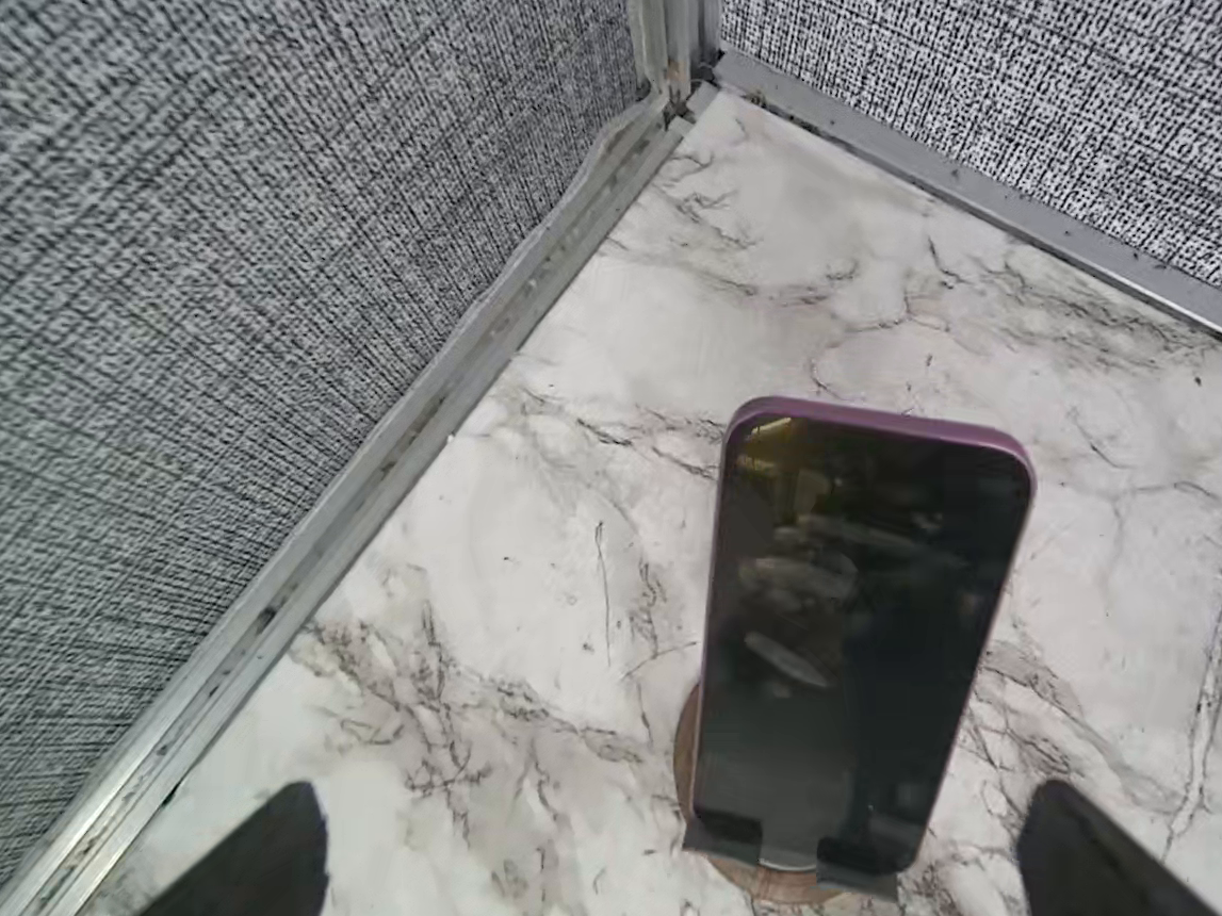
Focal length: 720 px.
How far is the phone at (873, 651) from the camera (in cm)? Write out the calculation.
Physical span ≈ 6.9 cm
Edges: (706, 626), (975, 667)
Span in pixels = √((975 − 706)² + (667 − 626)²) = 272 px
Distance = focal length × physical span / span in pixels = 720 × 6.9 / 272 = 18.3 cm
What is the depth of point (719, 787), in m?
0.222
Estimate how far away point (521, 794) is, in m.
0.304
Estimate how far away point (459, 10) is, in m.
0.331
